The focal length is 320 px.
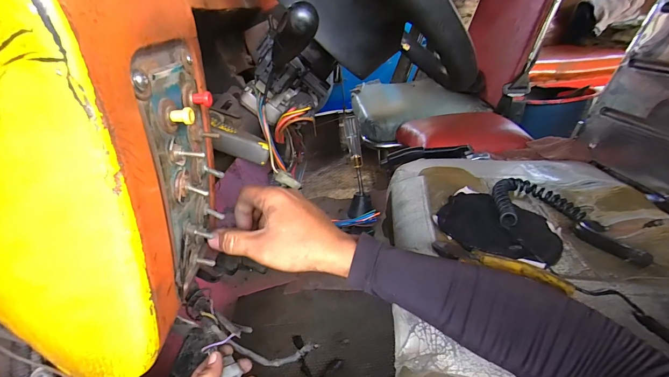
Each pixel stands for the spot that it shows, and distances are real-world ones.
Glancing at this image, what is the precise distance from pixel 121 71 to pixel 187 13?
118 mm

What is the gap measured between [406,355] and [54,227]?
0.344 metres

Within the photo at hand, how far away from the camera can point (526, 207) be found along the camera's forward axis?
526 millimetres

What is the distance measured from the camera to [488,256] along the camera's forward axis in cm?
40.1

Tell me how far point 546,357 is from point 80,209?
34.2 centimetres

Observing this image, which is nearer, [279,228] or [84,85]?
[84,85]

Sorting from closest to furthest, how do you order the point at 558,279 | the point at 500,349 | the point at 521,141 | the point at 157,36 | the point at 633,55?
the point at 157,36 → the point at 500,349 → the point at 558,279 → the point at 633,55 → the point at 521,141

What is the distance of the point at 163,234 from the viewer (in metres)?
0.243

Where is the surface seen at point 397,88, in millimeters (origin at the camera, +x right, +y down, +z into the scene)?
(296, -471, 1500)

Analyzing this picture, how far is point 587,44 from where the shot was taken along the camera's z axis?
1341 mm

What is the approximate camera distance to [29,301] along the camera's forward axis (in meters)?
0.226

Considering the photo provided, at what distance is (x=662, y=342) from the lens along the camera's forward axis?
30.9 cm

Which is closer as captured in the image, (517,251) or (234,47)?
(517,251)

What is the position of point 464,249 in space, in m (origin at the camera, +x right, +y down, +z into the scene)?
(0.178, 0.083, 0.434)

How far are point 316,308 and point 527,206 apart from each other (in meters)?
0.557

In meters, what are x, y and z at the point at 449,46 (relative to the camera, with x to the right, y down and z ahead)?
(0.098, -0.121, 0.271)

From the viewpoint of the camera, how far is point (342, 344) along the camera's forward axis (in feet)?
2.339

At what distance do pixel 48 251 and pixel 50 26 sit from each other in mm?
142

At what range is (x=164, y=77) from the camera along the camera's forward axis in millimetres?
233

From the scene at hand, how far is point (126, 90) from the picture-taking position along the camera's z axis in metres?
0.187

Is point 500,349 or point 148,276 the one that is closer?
point 148,276

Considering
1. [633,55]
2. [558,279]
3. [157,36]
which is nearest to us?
[157,36]

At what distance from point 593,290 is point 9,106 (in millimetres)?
517
